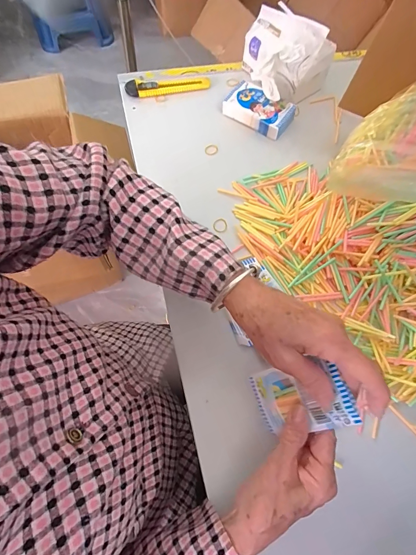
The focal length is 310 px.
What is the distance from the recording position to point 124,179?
0.294m

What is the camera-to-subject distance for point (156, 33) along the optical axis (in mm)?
1639

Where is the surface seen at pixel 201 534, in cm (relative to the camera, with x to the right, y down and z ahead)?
(-0.6, 23.1, 25.7)

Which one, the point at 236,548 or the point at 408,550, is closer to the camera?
the point at 236,548

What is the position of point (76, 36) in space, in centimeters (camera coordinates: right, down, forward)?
(-64.0, -116.0, 158.5)

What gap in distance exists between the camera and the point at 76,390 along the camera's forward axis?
252 mm

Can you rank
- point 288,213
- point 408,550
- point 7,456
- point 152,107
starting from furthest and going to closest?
1. point 152,107
2. point 288,213
3. point 408,550
4. point 7,456

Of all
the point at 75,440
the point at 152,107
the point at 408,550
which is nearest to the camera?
the point at 75,440

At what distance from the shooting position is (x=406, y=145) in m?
0.432

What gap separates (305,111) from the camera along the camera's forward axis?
0.576 m

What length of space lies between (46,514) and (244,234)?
371 mm

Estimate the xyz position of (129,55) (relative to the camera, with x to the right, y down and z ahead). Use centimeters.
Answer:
(-20.7, -57.5, 85.2)

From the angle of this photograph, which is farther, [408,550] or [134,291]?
[134,291]

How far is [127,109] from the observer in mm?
549

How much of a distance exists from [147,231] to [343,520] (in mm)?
357

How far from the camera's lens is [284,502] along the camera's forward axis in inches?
9.24

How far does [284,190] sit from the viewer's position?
0.480 meters

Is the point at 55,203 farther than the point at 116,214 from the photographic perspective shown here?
No

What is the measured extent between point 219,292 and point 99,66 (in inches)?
67.10

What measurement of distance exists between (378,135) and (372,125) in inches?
0.66

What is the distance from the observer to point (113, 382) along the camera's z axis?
30.7cm

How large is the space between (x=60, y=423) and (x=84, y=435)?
0.89 inches

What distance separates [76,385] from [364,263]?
0.364 metres
